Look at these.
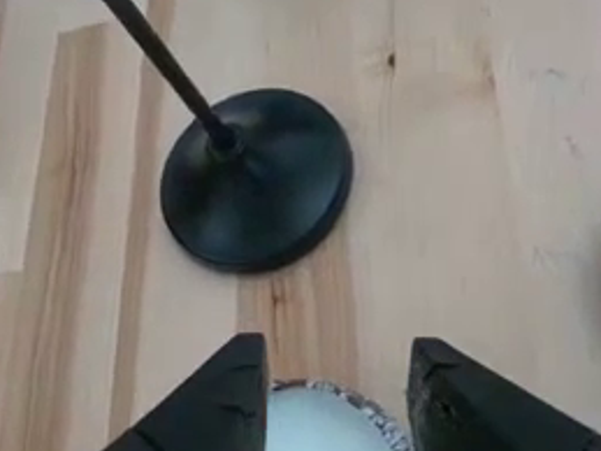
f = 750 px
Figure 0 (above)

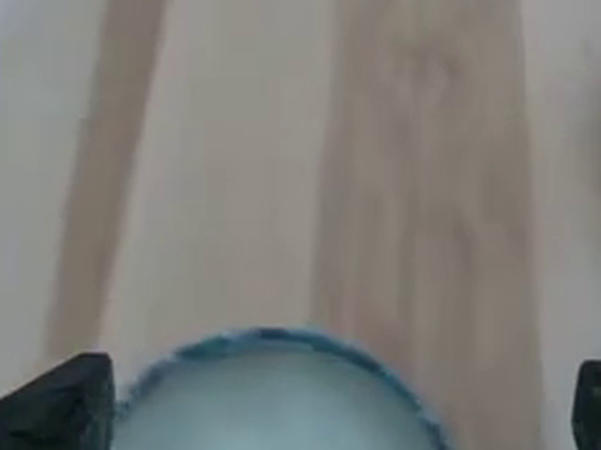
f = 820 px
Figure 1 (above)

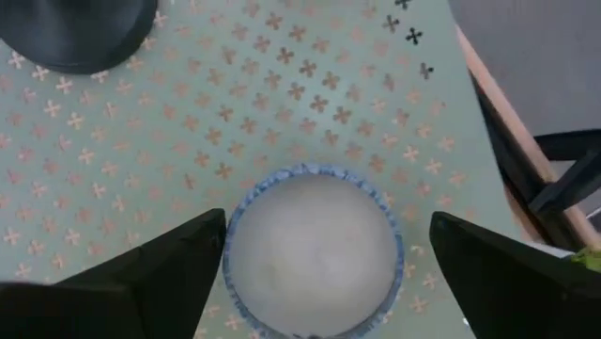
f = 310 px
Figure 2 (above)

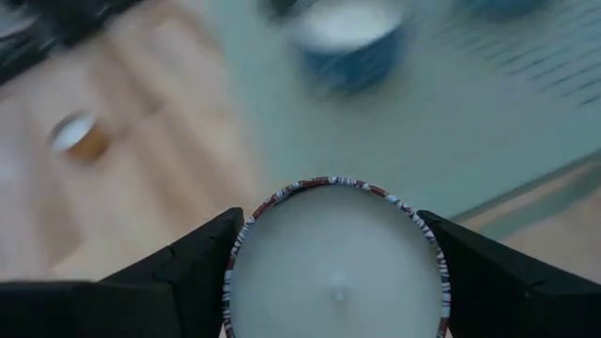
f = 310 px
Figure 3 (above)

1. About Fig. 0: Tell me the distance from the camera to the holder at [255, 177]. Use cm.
Maybe 25.1 centimeters.
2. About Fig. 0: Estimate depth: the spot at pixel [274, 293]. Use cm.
Its depth is about 24.9 centimeters.
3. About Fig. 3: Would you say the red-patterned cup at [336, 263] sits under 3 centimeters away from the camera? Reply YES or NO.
NO
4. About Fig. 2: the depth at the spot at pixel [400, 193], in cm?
Around 13.2 centimeters.
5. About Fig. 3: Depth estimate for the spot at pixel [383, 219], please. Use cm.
7.8 centimeters.
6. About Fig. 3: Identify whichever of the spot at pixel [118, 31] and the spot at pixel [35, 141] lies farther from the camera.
The spot at pixel [118, 31] is further away.
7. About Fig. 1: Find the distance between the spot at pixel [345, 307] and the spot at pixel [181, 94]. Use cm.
Around 6.9 centimeters.
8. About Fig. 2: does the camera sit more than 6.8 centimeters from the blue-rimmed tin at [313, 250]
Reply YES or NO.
YES
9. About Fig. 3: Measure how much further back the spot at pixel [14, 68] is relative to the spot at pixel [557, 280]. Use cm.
My estimate is 46.9 centimeters.
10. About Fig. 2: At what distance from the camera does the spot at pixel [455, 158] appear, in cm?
About 13.2 centimeters.
